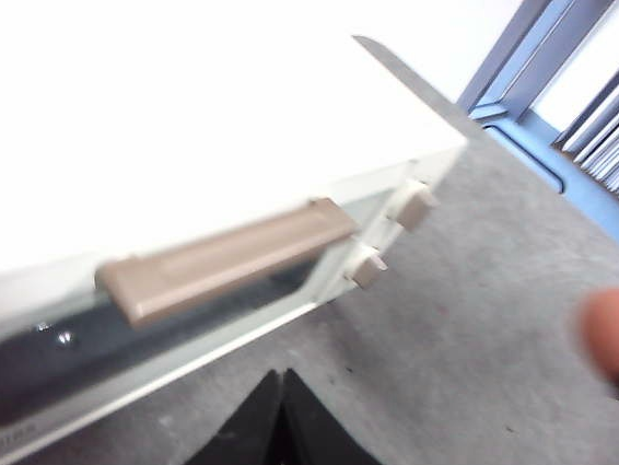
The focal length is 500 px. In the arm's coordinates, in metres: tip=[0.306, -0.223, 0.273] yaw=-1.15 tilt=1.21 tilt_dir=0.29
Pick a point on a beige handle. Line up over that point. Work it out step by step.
Beige handle: pixel (151, 287)
Spot straight below the gripper: (243, 457)
Error right in the image ≈ -0.039 m
Error up in the image ≈ 0.065 m
Image right, in the arm's axes = (cos(yaw), sin(yaw)) = (cos(-1.15), sin(-1.15)) = (0.408, -0.913)
Image up, in the arm's axes = (-sin(yaw), cos(yaw)) = (0.913, 0.408)
Move = error right * image right + error up * image up = -0.039 * (0.408, -0.913) + 0.065 * (0.913, 0.408) = (0.043, 0.062) m
Goal = tip + move = (0.306, -0.223) + (0.043, 0.062) = (0.349, -0.161) m
Length of the move = sqrt(0.043^2 + 0.062^2) = 0.075 m
Already lined up (within 0.02 m)? 0.075 >= 0.02, so no
